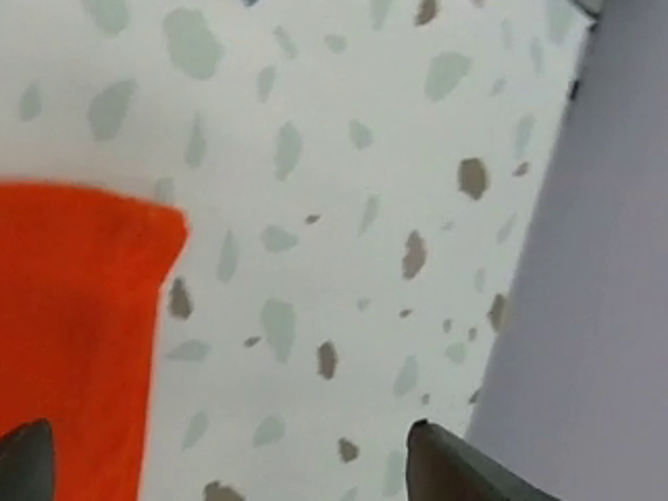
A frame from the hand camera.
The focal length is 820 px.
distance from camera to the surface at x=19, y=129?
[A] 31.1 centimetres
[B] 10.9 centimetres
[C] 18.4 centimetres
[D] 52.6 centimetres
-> C
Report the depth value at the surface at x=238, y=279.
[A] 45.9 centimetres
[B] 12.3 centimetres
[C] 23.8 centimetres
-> C
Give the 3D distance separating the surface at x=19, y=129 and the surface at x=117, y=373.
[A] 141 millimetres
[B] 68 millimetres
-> B
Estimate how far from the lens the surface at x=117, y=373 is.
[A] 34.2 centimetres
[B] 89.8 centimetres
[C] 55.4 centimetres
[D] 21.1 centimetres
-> D
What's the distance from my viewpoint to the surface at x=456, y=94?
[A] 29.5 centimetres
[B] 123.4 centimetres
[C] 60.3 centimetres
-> A
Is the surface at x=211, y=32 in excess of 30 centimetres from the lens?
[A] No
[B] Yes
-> A
